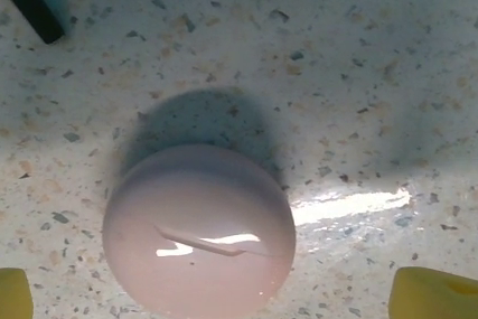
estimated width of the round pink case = 49 mm.
